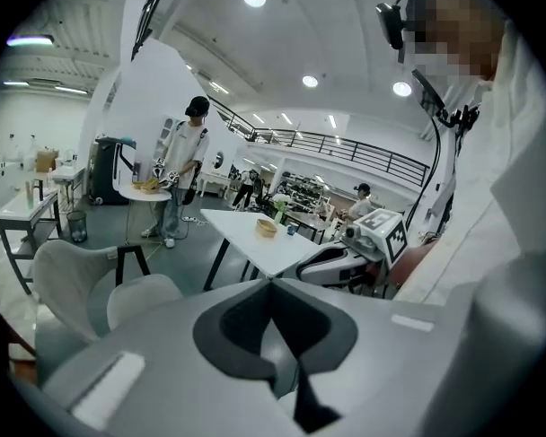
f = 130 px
Query: pixel (301, 110) or the mezzanine railing at (372, 152) nearer to camera
Result: The mezzanine railing at (372, 152)
Query: Could you check which is nearer to the camera, pixel (155, 217) or pixel (292, 179)?
Result: Pixel (155, 217)
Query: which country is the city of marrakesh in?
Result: morocco
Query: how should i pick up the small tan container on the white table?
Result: grip it gently by its sides and lift it straight up so it doesn't tip or get squashed.
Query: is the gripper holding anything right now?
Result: no, it looks empty
Query: What is the depth value of pixel (239, 271)? Report lengths in m.
Result: 1.53 meters
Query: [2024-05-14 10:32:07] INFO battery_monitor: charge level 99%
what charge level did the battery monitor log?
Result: 99%
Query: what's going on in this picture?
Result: it's a wide fisheye view of a bright, white indoor workspace with tables, chairs and a few people standing around, seen from just behind a dark gripper.
Query: Find out if pixel (168, 225) is farther than 3.2 meters from the camera
Result: No
